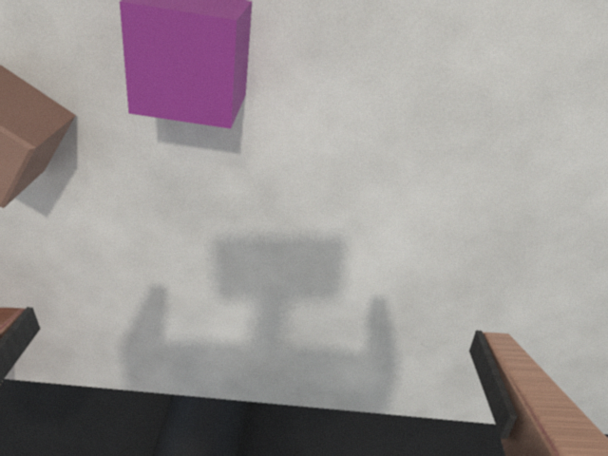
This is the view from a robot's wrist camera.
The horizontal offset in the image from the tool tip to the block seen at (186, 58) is 2.7cm to the left.
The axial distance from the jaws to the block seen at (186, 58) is 7.2cm.
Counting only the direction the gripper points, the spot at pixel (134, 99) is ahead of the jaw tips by 7.3cm.
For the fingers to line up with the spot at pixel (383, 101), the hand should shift 3.8cm to the right.
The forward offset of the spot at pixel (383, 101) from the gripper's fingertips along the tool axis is 10.6cm.
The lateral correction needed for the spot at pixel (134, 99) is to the left.
